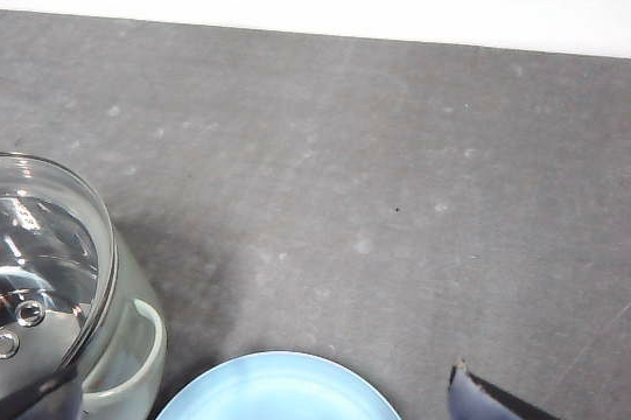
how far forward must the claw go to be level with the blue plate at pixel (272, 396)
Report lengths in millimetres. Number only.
232
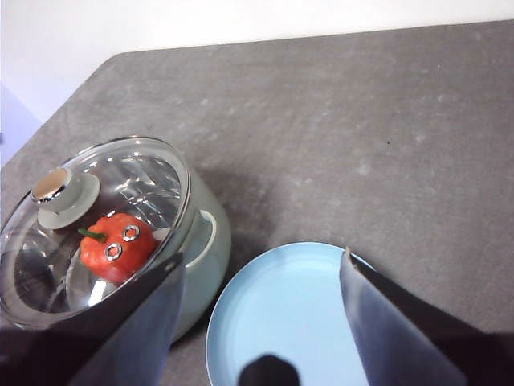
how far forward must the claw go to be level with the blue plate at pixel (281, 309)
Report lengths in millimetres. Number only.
213
